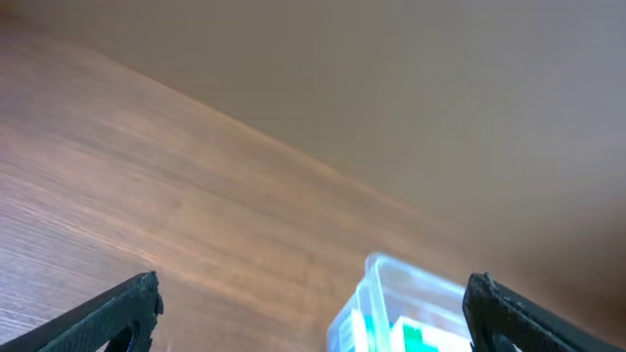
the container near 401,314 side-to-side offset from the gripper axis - 3.3in to the right
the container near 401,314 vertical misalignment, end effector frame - 7.2in down
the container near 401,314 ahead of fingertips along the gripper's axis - 5.8in
